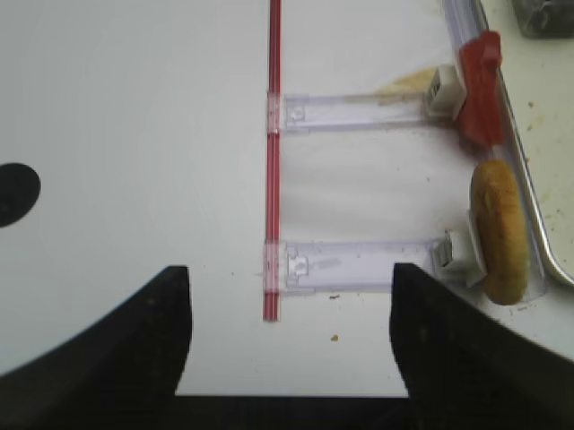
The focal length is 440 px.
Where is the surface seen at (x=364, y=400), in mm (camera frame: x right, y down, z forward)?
(49, 132, 282)

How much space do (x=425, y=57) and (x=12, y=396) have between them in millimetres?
401

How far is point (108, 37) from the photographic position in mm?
435

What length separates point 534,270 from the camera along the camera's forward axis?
0.304 meters

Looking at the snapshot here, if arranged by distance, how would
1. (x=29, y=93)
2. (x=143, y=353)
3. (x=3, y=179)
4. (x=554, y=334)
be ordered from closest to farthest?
(x=143, y=353)
(x=554, y=334)
(x=3, y=179)
(x=29, y=93)

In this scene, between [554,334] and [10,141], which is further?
[10,141]

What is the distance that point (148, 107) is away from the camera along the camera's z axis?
39.4cm

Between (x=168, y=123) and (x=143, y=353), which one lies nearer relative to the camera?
(x=143, y=353)

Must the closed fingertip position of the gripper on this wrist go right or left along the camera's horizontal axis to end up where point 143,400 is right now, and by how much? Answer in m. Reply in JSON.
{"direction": "left", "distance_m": 0.029}

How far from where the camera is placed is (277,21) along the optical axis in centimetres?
42.8

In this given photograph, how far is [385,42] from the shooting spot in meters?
0.407

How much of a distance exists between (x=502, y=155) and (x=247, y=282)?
0.718 ft

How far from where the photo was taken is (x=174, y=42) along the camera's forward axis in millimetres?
426

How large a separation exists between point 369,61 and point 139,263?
0.859ft

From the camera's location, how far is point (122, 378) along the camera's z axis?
7.5 centimetres

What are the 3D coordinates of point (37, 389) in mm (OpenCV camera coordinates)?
(-35, 28, 62)

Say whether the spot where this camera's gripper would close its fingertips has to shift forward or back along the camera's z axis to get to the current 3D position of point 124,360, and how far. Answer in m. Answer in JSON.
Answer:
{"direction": "back", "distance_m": 0.045}

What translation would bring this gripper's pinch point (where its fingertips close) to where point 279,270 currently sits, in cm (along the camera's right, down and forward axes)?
(-0.7, 2.8, 19.9)

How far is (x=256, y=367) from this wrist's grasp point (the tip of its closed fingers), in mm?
196

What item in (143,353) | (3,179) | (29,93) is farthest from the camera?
(29,93)

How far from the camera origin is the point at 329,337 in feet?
0.982

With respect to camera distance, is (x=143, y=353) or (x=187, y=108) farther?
(x=187, y=108)

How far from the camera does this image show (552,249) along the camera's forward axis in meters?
0.310

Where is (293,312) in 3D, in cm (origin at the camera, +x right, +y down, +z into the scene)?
(0.4, 8.2, 30.8)

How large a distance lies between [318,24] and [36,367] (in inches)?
16.02

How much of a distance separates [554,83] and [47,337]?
1.453 ft
